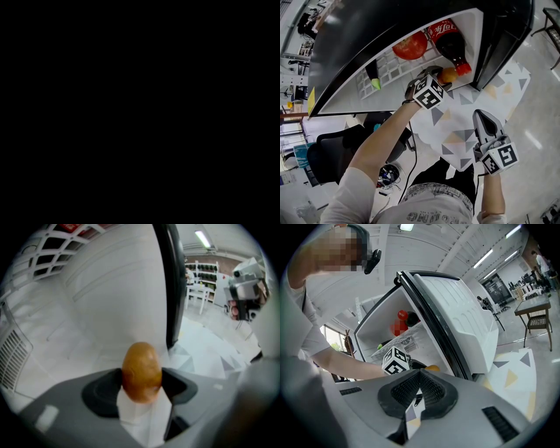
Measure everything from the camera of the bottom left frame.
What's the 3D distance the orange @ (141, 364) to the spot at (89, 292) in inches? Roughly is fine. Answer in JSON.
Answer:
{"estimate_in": 6}
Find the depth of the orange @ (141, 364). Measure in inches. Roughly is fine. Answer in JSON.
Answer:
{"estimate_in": 4}
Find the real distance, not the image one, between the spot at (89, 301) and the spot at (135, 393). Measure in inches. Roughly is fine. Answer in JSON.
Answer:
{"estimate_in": 7}
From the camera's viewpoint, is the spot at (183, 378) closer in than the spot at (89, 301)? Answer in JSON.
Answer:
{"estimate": true}
